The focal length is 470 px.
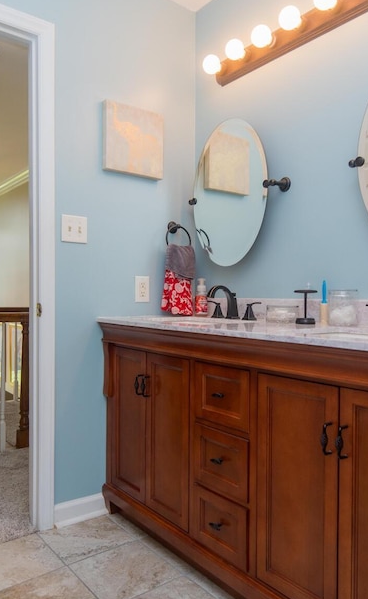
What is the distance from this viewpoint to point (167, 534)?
5.54 ft

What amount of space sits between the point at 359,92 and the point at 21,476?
2.50 metres

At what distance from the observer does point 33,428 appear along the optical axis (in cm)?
200

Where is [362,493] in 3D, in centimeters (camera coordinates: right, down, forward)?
(41, 45, 104)

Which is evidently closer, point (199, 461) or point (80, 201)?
point (199, 461)

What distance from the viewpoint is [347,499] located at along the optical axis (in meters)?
1.07

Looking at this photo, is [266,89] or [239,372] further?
[266,89]

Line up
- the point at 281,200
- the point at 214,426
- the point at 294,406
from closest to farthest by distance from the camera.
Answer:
1. the point at 294,406
2. the point at 214,426
3. the point at 281,200

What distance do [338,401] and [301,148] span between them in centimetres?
117

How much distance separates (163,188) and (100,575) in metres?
1.68

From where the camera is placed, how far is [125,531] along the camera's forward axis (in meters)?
1.95

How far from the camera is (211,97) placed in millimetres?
2389

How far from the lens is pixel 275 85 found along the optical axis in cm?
204

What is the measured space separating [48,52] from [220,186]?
89cm

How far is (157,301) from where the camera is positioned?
2331mm

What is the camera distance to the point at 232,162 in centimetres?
221

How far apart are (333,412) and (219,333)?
1.41 ft

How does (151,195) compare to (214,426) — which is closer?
(214,426)

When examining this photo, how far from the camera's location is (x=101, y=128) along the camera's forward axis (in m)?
2.16

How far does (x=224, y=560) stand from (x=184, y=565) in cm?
29

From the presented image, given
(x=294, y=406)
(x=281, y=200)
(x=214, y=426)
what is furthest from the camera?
(x=281, y=200)

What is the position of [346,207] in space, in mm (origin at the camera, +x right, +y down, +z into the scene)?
(599, -335, 1727)

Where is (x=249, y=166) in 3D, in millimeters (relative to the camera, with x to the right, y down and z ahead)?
(294, -584, 2116)
